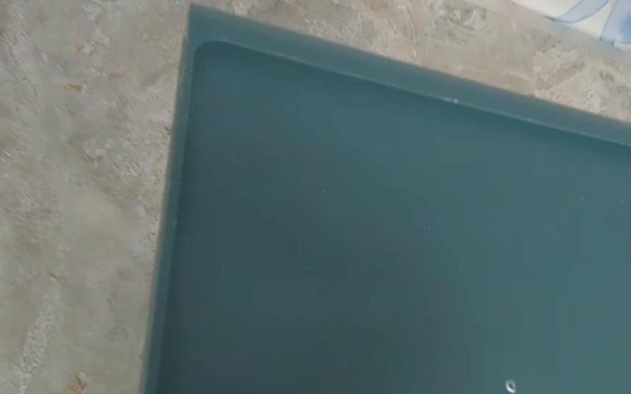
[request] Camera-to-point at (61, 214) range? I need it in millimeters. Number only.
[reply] 315
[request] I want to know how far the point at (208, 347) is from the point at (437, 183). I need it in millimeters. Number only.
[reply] 76
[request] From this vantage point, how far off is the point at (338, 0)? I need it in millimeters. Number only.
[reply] 436
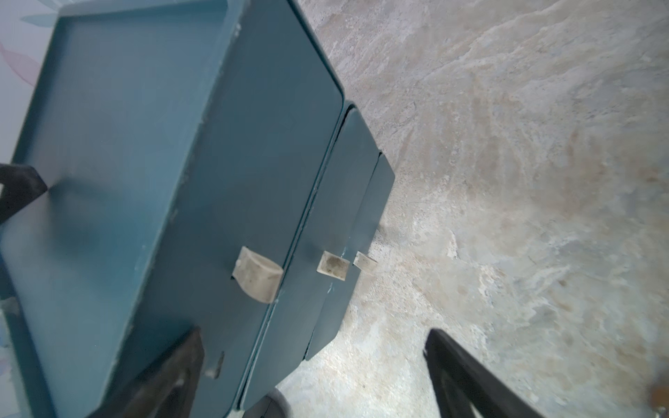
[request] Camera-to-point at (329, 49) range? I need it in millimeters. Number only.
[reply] 340
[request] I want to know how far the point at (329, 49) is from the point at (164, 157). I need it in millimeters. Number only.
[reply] 329
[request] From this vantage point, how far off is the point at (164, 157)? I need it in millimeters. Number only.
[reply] 87
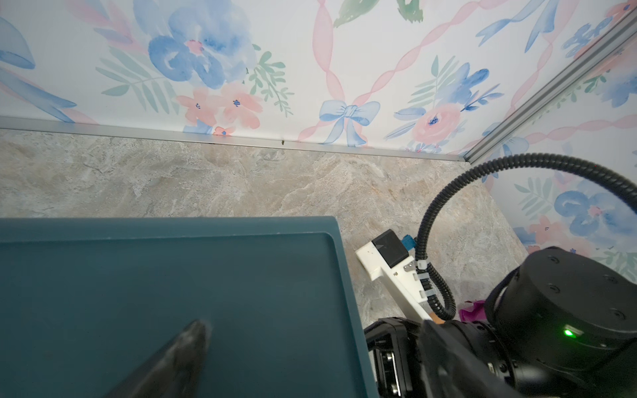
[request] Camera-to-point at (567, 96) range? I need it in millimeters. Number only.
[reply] 538
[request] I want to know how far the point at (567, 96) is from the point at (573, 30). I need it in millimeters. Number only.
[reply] 154
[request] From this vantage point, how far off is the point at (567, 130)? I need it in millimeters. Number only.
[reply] 539
